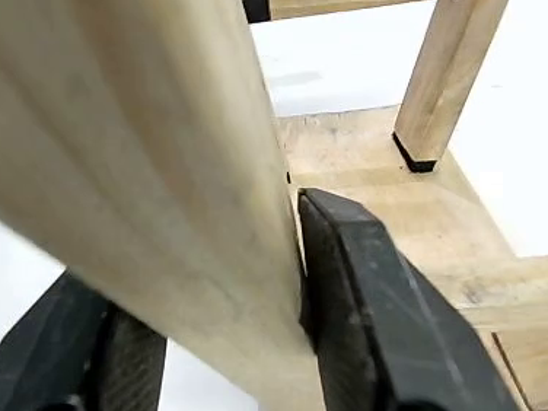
The z-distance from the camera to the point at x=363, y=134 is 337 millimetres.
The z-distance from the camera to the point at x=523, y=112 is 338 millimetres.
In camera coordinates, the point at x=503, y=245 has a depth of 268 millimetres.
Given the point at x=77, y=89 and the point at x=407, y=185, the farther one from the lens is the point at x=407, y=185.
The point at x=421, y=115 lies at roughly 283 millimetres from the camera.
